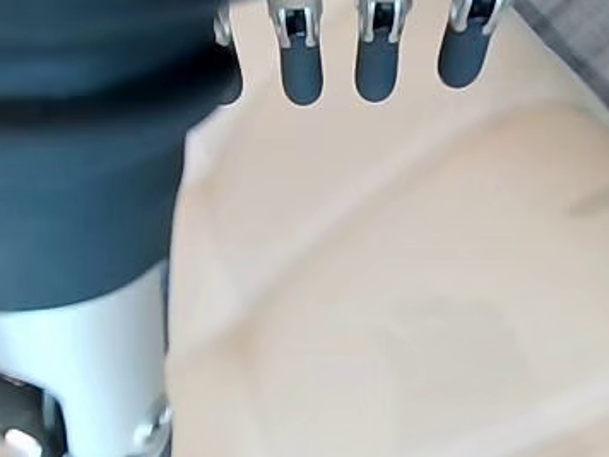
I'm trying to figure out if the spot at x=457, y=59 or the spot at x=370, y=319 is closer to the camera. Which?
The spot at x=457, y=59
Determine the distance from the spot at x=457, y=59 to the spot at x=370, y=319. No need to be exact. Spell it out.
Two hundred forty-seven millimetres
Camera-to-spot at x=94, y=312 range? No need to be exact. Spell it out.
Seventy-two millimetres
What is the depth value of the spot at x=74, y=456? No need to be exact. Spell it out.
Eighty-one millimetres
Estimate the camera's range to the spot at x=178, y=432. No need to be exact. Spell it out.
Five hundred twenty-two millimetres
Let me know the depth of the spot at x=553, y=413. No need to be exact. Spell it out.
Two hundred ninety-nine millimetres
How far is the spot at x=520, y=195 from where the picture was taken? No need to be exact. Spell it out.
Three hundred forty-two millimetres
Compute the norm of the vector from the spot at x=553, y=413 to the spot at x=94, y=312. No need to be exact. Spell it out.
Two hundred ninety millimetres
